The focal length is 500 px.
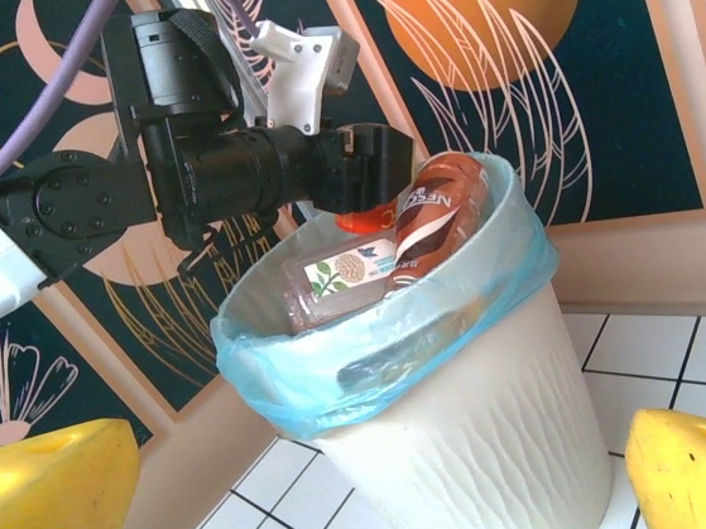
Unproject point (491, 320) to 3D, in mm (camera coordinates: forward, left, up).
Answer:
(295, -83, -33)

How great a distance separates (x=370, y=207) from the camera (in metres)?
0.378

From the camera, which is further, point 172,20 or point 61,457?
point 172,20

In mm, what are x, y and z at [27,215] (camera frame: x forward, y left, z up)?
(260, 168, 26)

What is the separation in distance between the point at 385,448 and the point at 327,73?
26.2 centimetres

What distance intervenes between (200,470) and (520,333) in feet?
2.040

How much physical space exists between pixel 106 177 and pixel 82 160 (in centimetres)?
1.5

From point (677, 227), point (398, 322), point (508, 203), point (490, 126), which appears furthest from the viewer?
point (490, 126)

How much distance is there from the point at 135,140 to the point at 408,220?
178 millimetres

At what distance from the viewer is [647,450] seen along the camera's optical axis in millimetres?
85

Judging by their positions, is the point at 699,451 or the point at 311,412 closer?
the point at 699,451

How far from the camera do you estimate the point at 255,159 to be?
0.323 m

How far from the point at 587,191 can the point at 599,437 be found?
292 millimetres

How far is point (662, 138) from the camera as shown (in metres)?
0.494

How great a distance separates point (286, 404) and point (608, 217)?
1.506 ft

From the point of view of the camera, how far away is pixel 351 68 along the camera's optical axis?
37.5cm

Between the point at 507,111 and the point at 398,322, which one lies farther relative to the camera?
the point at 507,111

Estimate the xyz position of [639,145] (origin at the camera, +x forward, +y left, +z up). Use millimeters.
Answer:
(512, -303, 125)

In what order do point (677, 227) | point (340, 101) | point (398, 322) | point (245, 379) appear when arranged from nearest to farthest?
1. point (398, 322)
2. point (245, 379)
3. point (677, 227)
4. point (340, 101)

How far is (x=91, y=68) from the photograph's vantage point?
2.285ft

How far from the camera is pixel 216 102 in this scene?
0.301 meters

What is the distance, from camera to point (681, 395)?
1.549 ft

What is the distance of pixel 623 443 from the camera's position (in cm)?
46.2
